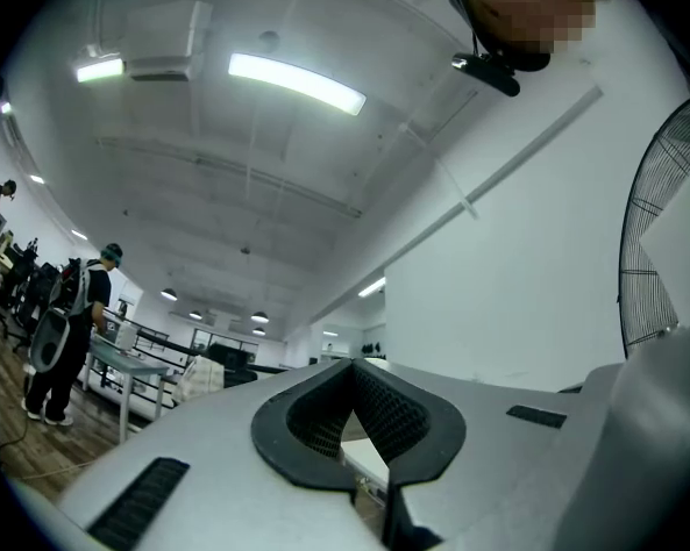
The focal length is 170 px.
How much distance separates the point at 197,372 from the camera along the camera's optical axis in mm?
807

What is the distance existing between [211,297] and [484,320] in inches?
284.42

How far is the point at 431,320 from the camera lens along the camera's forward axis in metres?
1.079

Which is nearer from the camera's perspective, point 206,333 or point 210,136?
point 210,136

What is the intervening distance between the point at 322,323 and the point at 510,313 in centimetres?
425.0

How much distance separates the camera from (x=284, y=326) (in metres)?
5.613

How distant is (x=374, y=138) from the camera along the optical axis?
5.539 feet

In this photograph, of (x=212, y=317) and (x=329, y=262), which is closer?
(x=329, y=262)

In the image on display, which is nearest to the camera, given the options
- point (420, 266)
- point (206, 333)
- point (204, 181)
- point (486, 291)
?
point (486, 291)

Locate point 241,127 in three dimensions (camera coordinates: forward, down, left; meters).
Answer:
(1.572, -1.804, 1.271)

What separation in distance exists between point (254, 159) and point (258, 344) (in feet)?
16.966

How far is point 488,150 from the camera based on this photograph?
831mm

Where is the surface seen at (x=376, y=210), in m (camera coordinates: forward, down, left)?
(2.225, -0.858, -0.415)

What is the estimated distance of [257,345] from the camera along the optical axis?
5.107 metres

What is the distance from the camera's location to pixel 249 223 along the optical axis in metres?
3.123

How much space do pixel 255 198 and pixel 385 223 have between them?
86.03 inches

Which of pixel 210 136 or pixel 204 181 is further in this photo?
pixel 204 181

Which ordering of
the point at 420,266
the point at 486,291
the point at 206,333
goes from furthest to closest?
1. the point at 206,333
2. the point at 420,266
3. the point at 486,291

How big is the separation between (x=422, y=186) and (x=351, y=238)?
1438 mm

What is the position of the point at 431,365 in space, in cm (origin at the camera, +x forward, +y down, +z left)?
(96.5, 56.6, -53.4)

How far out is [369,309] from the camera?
4808mm

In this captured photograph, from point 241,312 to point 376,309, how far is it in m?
4.406

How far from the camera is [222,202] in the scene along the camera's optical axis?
2.660 metres
